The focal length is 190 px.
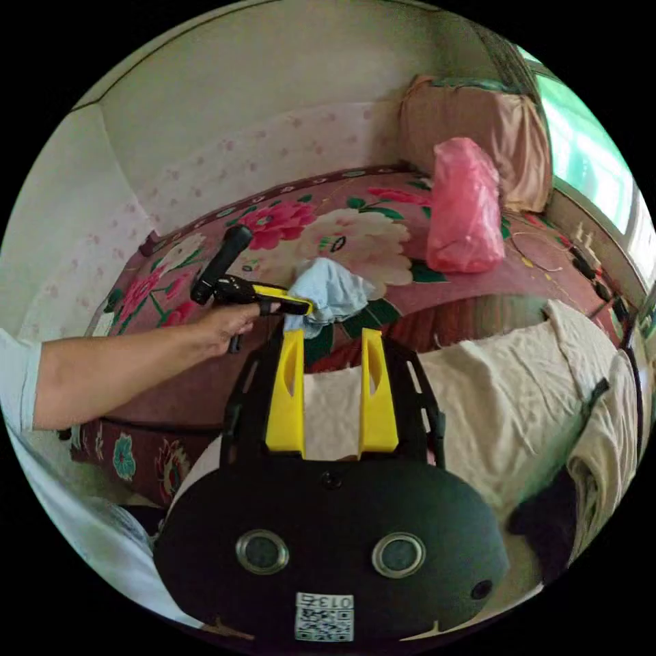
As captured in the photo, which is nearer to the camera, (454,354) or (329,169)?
(454,354)

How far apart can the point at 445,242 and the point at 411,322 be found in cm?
31.5

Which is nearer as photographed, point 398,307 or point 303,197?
point 398,307

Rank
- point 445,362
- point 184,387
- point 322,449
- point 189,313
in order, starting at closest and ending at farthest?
point 322,449, point 445,362, point 184,387, point 189,313

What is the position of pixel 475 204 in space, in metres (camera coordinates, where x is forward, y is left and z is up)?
(0.330, -0.381, 0.327)

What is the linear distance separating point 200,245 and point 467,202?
4.175 ft

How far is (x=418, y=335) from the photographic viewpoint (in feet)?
0.86

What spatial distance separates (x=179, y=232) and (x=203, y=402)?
76.26 inches

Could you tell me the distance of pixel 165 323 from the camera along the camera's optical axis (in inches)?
21.63

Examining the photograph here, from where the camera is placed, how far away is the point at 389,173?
1102mm

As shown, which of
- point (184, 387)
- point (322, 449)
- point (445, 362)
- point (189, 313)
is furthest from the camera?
point (189, 313)

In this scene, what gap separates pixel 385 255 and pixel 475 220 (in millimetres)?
269

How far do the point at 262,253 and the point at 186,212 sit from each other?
5.288 ft

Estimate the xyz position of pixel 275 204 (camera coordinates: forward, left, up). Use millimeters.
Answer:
(1020, 320, 806)

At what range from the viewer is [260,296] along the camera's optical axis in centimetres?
26.9

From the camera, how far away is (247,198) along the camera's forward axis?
1.36 meters

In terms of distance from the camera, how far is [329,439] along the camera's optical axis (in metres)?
0.18

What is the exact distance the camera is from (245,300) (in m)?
0.26

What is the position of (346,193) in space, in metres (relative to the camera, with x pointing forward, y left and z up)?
(0.917, -0.111, 0.797)

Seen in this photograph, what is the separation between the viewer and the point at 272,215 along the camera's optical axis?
0.90 metres

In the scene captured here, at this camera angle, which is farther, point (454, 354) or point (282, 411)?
point (454, 354)

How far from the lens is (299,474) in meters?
0.04

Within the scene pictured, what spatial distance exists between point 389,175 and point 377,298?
129.1 cm
